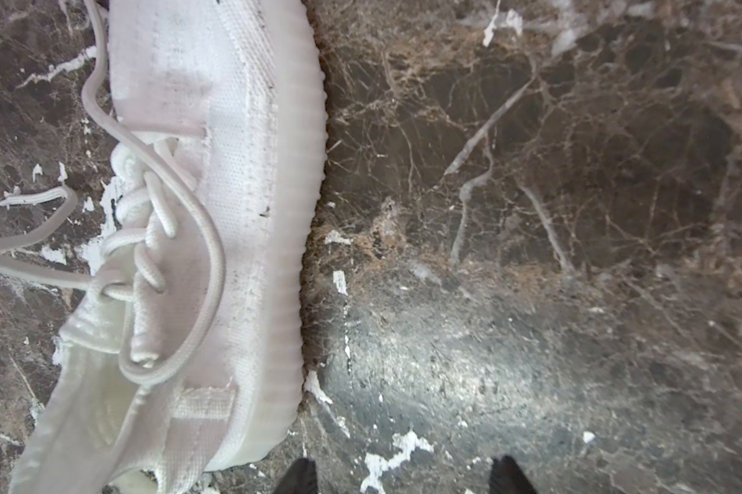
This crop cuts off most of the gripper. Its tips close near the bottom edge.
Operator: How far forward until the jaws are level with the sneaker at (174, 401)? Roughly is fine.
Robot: 6 centimeters forward.
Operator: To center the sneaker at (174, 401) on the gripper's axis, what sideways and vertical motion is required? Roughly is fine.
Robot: Move the gripper 9 centimeters left and 4 centimeters down.
